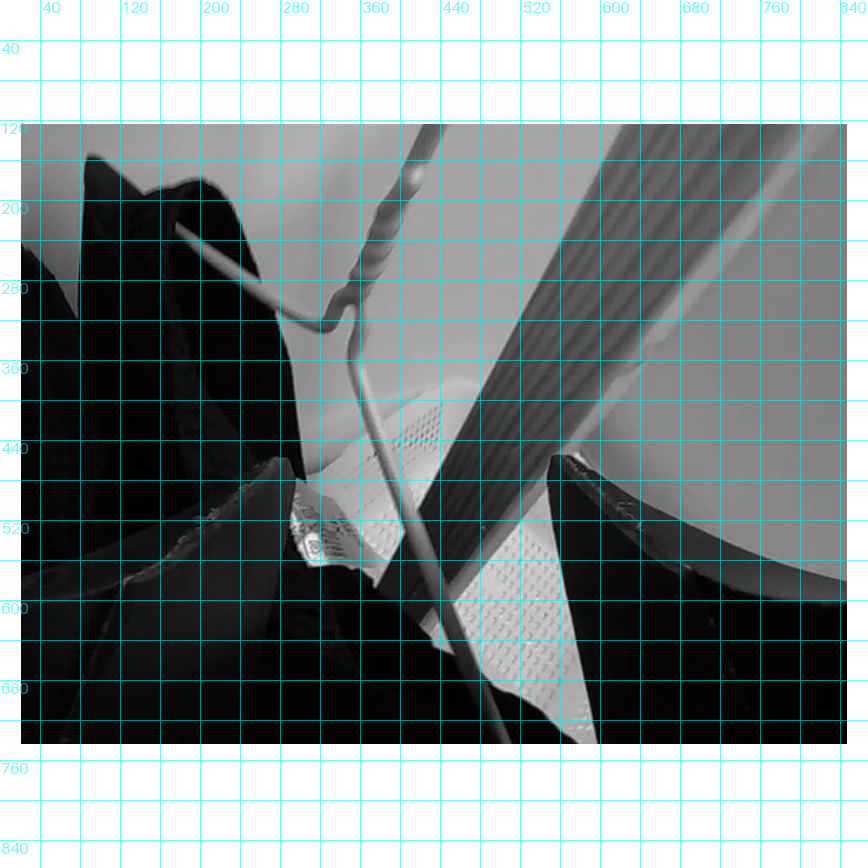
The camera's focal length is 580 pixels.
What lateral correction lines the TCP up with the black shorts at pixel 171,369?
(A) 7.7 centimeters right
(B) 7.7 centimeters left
B
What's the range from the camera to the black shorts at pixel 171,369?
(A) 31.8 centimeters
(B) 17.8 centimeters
B
